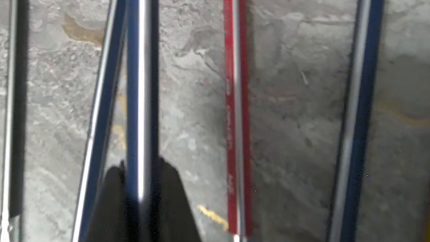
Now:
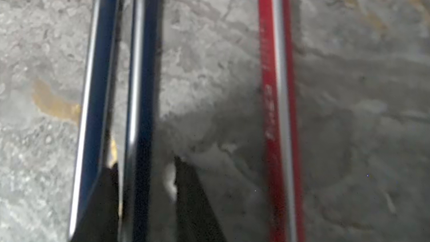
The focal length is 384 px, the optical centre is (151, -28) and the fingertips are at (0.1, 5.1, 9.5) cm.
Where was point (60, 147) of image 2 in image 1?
[81, 62]
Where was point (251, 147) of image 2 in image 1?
[216, 49]
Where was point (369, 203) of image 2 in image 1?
[292, 80]
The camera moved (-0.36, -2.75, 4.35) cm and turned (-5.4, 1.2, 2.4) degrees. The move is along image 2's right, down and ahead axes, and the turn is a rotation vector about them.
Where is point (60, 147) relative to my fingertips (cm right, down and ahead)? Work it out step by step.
In image 1: (81, 62)
Lens distortion: small
With the camera's turn undone = (81, 62) rotated by (5.4, -1.2, -2.4) degrees = (77, 28)
Disparity in y = 28 − 147 = -119 px
Pixels from centre = 28 − (-28) = 56 px
Depth = (focal length × move down − pixels from centre × move ahead) / disparity = (384 × (-2.75) − 56 × 4.35) / (-119) = (-1056 − 243.6) / (-119) = -1299.6 / (-119) = 10.9 cm
Right of the camera ≈ -2.6 cm
Down from the camera ≈ 4.6 cm
From the fingertips = (right, down, depth) − fingertips = (-2.6, 4.6, 10.9) − (0.1, 5.1, 9.5) = (-2.7, -0.5, 1.4) cm
Between the fingers? maybe
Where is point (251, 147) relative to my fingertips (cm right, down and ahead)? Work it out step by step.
In image 1: (216, 49)
Lens distortion: small
With the camera's turn undone = (216, 49) rotated by (5.4, -1.2, -2.4) degrees = (209, 9)
Disparity in y = 9 − 147 = -138 px
Pixels from centre = 9 − (-28) = 37 px
Depth = (focal length × move down − pixels from centre × move ahead) / disparity = (384 × (-2.75) − 37 × 4.35) / (-138) = (-1056 − 160.95) / (-138) = -1216.95 / (-138) = 8.8 cm
Right of the camera ≈ 2.3 cm
Down from the camera ≈ 3.7 cm
From the fingertips = (right, down, depth) − fingertips = (2.3, 3.7, 8.8) − (0.1, 5.1, 9.5) = (2.2, -1.4, -0.7) cm
Between the fingers? maybe
